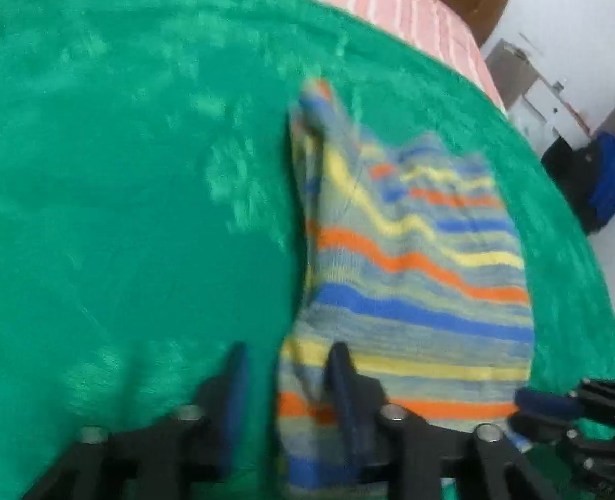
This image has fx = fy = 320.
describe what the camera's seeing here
A multicolored striped cloth lies on a green fabric surface, with black gripper fingers in the foreground and some clutter in the background.
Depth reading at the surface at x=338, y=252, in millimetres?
141 mm
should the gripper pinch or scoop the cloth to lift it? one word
Pinch
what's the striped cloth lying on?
It's lying on a green fabric surface.
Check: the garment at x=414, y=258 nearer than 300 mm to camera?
yes
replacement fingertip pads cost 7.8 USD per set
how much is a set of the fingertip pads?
A set costs 7.8 USD.
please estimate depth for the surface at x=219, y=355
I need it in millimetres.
113 mm
